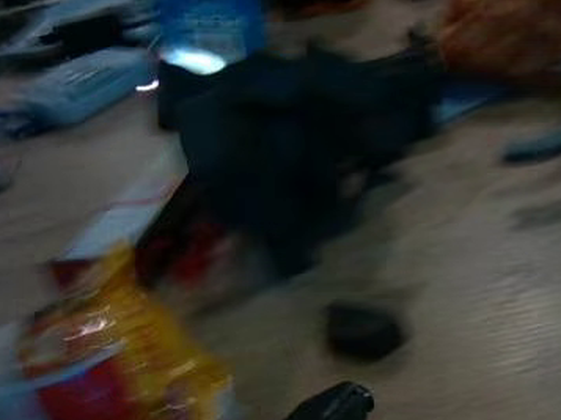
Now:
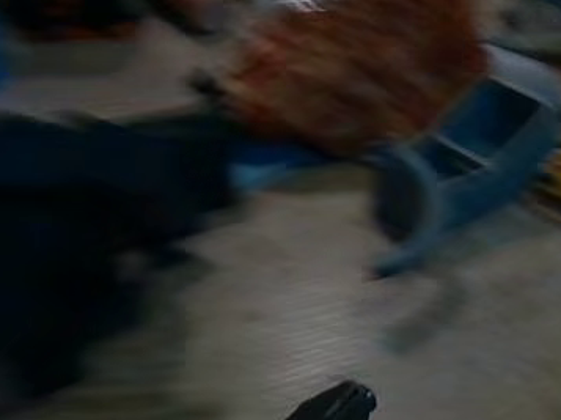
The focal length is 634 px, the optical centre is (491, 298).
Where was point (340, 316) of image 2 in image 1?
[520, 223]
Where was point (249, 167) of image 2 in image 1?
[449, 105]
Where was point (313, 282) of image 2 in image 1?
[499, 195]
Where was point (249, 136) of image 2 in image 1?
[452, 75]
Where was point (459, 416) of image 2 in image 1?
out of view
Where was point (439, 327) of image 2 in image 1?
out of view
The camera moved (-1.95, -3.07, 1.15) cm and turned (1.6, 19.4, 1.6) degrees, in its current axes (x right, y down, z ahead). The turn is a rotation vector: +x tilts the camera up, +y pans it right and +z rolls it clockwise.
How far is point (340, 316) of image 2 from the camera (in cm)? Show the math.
Same point in image 1: (520, 223)
Lens distortion: small
Without the rotation = (520, 223) rotated by (-1.6, -19.4, -1.6) degrees = (298, 240)
Shift in y = 240 − 316 = -76 px
Pixels from centre = 240 − 298 = -58 px
Depth = (focal length × move down − pixels from centre × move ahead) / shift = (634 × (-3.07) − (-58) × 1.15) / (-76) = (-1946.38 − (-66.7)) / (-76) = -1879.68 / (-76) = 24.7 cm
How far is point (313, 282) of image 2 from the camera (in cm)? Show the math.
Same point in image 1: (499, 195)
Lens distortion: small
Without the rotation = (499, 195) rotated by (-1.6, -19.4, -1.6) degrees = (274, 211)
Shift in y = 211 − 282 = -71 px
Pixels from centre = 211 − 298 = -87 px
Depth = (focal length × move down − pixels from centre × move ahead) / shift = (634 × (-3.07) − (-87) × 1.15) / (-71) = (-1946.38 − (-100.05)) / (-71) = -1846.33 / (-71) = 26.0 cm
